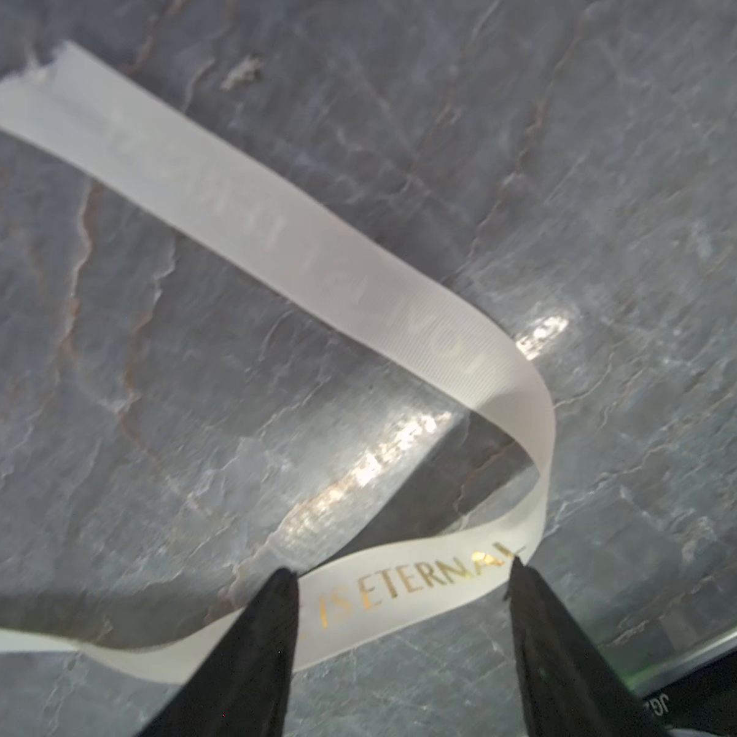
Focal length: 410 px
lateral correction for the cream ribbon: left
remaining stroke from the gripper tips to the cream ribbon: 5.4 cm
